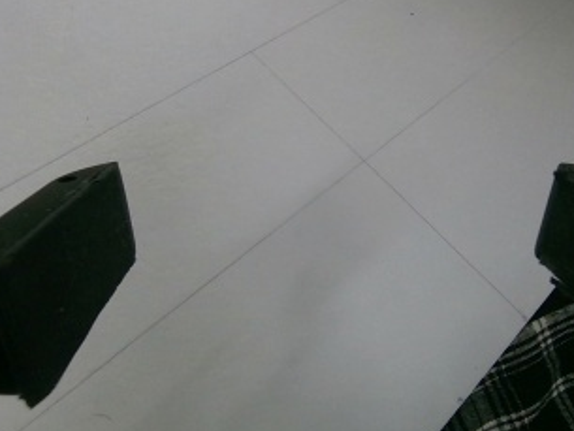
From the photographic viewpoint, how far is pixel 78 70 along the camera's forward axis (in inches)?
8.65

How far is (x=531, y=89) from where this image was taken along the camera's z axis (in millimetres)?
241

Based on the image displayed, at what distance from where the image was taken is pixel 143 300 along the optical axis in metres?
0.173

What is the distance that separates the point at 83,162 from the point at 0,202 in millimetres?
38

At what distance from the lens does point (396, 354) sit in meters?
0.172

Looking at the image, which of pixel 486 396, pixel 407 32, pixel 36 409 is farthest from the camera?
pixel 407 32

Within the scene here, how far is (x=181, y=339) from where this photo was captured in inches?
6.60

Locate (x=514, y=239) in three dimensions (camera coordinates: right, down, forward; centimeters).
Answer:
(11.4, 1.2, 19.8)

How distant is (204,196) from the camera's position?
0.195m

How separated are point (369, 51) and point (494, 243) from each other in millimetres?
132

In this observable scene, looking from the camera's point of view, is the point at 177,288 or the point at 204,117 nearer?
the point at 177,288

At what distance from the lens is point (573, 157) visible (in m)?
0.223

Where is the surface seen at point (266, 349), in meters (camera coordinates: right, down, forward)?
(-0.008, 0.055, 0.169)

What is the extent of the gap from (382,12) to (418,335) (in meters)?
0.201

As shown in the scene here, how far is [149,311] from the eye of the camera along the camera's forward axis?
17.2 centimetres

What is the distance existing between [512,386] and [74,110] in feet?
0.828

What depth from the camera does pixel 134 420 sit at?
15.5 cm

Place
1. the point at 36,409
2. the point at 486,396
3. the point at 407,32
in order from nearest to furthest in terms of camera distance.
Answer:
the point at 36,409 < the point at 486,396 < the point at 407,32

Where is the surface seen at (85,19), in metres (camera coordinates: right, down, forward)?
(-0.113, -0.110, 0.234)

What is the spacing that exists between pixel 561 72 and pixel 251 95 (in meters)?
0.198

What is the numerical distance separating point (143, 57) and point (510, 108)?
0.212m

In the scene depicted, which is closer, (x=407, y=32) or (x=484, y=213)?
(x=484, y=213)
